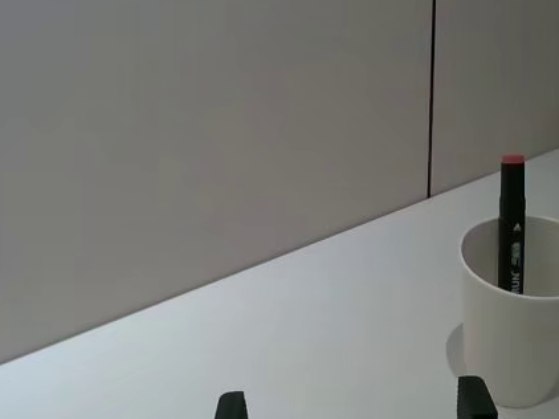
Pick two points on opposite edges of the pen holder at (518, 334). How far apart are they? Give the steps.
True span ~ 12.3 cm
Edge pixels: (533, 216), (538, 402)
Apparent span = sqrt((538 - 533)**2 + (402 - 216)**2) = 186 px
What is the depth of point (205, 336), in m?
0.42
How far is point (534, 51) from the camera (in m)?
0.57
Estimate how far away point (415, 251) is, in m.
0.50
